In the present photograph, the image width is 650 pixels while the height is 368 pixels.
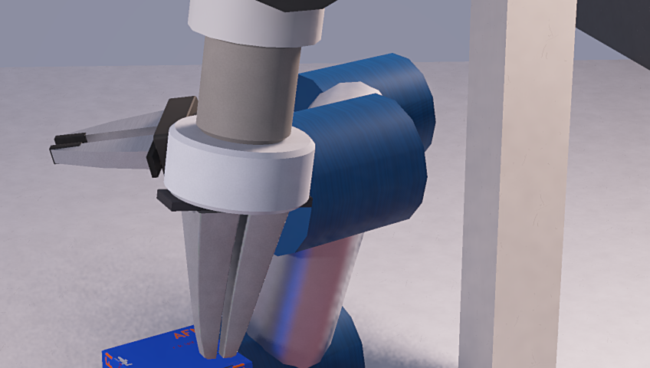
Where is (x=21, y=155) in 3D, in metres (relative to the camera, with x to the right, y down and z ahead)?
(-0.837, -0.079, 4.888)

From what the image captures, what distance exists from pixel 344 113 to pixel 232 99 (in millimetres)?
307

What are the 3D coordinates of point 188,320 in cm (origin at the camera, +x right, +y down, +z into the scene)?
(-29.8, 29.9, 387.4)

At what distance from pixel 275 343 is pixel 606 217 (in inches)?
127.44

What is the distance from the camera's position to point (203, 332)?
3.296 ft

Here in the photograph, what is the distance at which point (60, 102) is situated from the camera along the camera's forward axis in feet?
17.52

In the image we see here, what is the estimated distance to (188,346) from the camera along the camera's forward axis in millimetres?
1220

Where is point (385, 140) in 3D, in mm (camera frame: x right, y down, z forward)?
(42, -31, 1248)

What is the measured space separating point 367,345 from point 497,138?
0.89 metres

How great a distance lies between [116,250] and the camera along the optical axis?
4.25 meters

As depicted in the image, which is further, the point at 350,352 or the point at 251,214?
the point at 350,352

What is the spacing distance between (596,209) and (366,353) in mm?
1040

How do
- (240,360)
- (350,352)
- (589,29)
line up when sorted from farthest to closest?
1. (589,29)
2. (350,352)
3. (240,360)

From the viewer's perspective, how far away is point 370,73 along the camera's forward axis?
1.51 meters

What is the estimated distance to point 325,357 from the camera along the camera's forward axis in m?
1.35

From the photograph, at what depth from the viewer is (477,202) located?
3.25m

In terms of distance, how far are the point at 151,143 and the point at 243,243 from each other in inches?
22.52

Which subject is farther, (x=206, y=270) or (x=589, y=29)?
(x=589, y=29)

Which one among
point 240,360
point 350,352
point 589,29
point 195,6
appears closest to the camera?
point 195,6

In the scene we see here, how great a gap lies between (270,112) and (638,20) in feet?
16.11

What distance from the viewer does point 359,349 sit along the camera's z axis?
4.507 ft

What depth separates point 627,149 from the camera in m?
4.96
